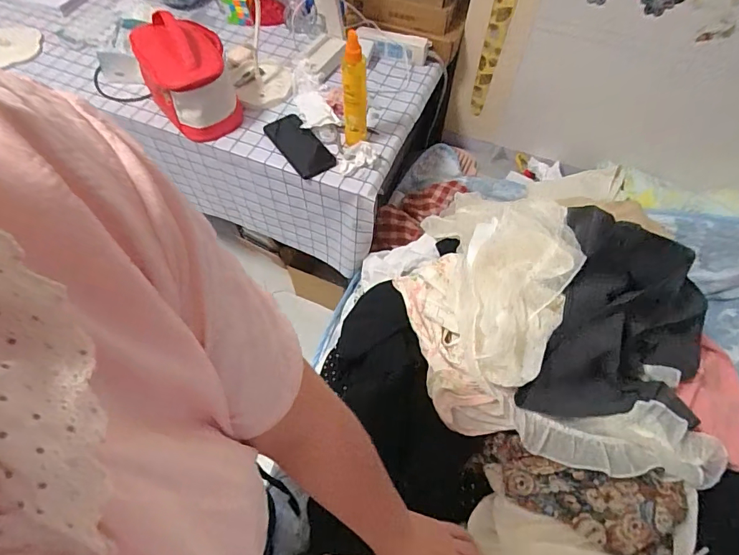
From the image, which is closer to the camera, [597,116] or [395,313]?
[395,313]

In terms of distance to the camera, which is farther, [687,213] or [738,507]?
[687,213]

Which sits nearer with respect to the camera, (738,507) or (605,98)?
(738,507)

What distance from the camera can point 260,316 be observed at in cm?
28.5

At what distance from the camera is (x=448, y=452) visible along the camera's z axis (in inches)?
26.47

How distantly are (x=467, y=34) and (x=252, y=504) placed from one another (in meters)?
0.98

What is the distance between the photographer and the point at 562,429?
1.934 ft

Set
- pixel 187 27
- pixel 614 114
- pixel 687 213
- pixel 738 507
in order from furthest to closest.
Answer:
pixel 614 114, pixel 687 213, pixel 187 27, pixel 738 507

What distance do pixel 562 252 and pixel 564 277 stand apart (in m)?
0.04

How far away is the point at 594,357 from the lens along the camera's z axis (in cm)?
57.0

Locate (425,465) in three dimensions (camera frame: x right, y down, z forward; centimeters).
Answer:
(8.6, 28.8, 68.1)

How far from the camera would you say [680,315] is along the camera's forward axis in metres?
0.66

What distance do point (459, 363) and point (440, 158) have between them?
0.64 meters

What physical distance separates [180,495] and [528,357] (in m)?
0.46

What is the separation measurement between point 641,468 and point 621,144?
78.2 cm

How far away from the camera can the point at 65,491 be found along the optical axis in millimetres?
148

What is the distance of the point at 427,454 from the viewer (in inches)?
26.95

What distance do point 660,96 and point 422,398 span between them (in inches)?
32.59

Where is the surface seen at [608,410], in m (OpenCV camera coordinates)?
(0.330, 0.183, 0.613)

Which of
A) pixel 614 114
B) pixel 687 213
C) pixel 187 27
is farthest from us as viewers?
pixel 614 114

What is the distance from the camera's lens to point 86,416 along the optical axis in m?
0.16

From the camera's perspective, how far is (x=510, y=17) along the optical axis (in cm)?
92.0

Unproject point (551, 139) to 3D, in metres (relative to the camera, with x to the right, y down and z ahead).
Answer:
(0.452, -0.342, 1.105)
